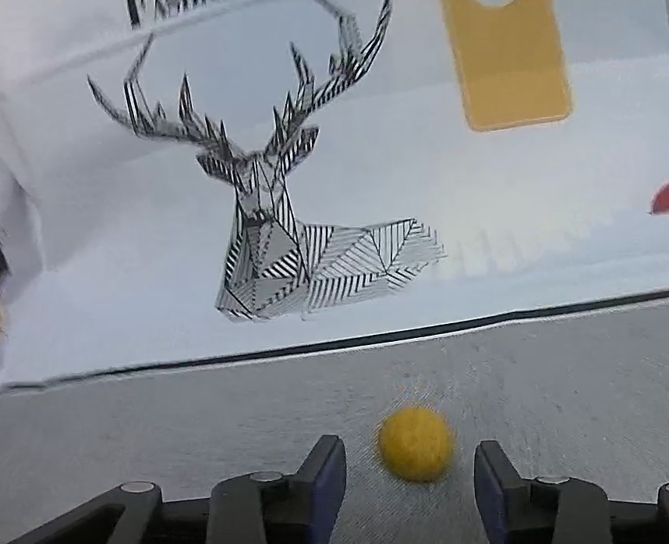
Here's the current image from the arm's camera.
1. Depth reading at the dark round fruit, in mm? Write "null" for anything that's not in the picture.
null
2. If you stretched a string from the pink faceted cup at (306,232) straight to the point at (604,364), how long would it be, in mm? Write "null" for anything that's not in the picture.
null
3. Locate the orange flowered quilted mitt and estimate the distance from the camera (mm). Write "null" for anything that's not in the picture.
null
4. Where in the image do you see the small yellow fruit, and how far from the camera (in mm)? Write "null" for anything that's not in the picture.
(416,443), 193 millimeters
